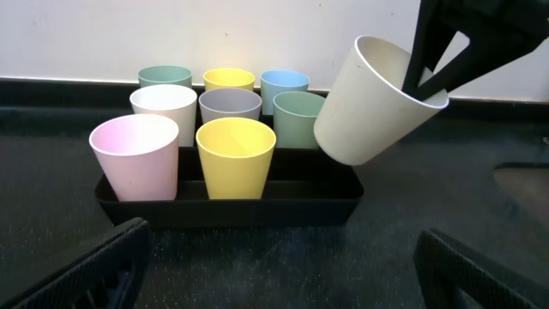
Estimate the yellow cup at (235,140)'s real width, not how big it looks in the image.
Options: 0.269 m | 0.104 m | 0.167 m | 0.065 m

0.065 m

